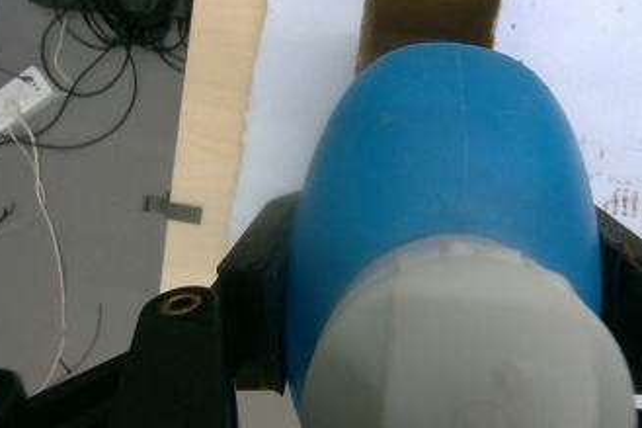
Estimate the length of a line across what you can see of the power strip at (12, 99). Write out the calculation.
Real size ~ 9.2 cm
Edges: (3, 87), (24, 115)
Apparent size = sqrt((24 - 3)**2 + (115 - 87)**2) = 35 px
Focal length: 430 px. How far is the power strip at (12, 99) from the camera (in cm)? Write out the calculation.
Depth = focal length * real size / apparent size = 430 * 9.2 / 35 = 113.0 cm
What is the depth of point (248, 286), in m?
0.07
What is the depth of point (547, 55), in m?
0.47
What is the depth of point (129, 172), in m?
1.16
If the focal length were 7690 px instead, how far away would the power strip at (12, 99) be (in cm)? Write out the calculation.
Depth = focal length * real size / apparent size = 7690 * 9.2 / 35 = 2021.4 cm
